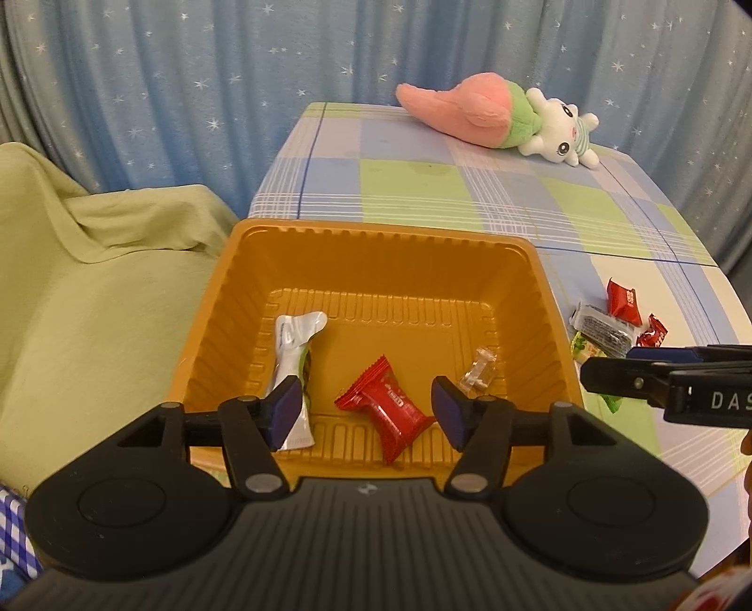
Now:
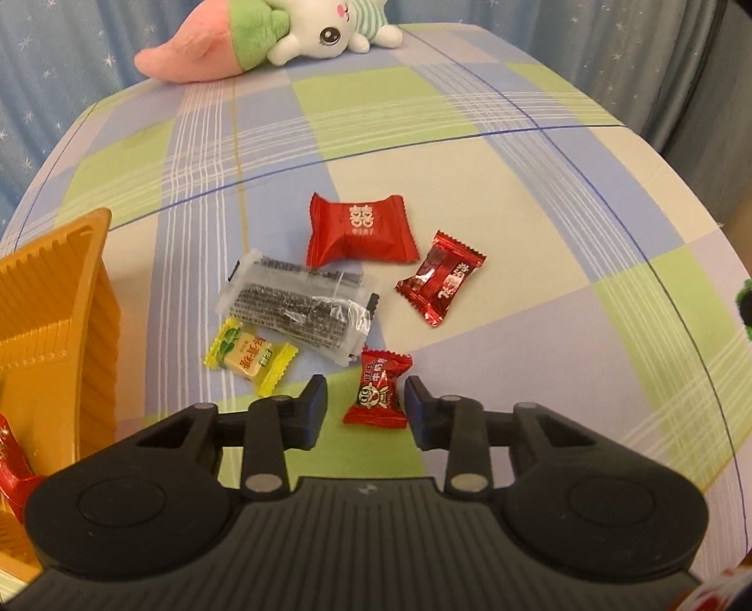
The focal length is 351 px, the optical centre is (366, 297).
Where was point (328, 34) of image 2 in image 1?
[563, 147]
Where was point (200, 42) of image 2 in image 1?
[490, 116]
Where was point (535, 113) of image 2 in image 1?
[676, 250]
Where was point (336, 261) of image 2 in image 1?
[610, 317]
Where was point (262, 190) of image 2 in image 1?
[560, 259]
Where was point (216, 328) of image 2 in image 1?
hidden
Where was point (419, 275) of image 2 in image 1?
[647, 334]
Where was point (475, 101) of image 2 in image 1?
[647, 234]
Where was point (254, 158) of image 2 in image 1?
[545, 234]
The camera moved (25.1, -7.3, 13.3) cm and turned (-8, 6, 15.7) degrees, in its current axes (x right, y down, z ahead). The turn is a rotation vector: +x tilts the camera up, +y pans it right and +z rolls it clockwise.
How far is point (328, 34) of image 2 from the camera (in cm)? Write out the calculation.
In image 1: (563, 147)
Lens distortion: too large to triangulate
Estimated depth ≈ 35.6 cm
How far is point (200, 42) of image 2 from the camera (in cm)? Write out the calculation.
In image 1: (490, 116)
Lens distortion: too large to triangulate
Estimated depth ≈ 29.9 cm
